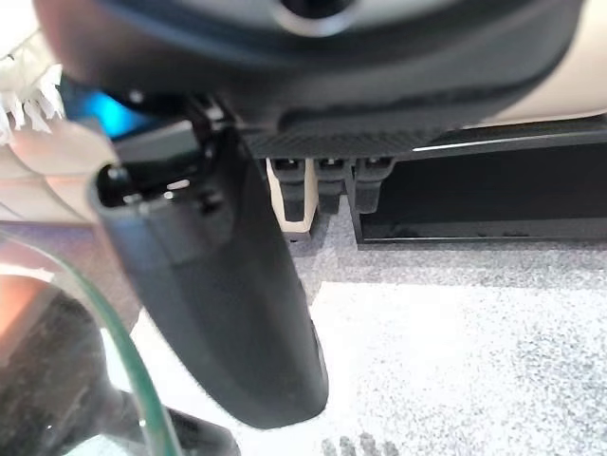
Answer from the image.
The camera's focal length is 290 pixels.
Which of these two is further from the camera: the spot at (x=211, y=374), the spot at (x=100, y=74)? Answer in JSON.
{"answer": "spot at (x=211, y=374)"}
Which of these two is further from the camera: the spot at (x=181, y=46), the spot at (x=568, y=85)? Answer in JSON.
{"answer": "spot at (x=568, y=85)"}
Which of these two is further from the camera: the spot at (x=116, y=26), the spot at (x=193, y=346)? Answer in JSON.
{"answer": "spot at (x=193, y=346)"}
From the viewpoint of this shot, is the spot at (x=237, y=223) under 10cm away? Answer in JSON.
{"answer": true}
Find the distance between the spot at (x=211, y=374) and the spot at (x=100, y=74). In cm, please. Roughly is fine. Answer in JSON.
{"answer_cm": 6}
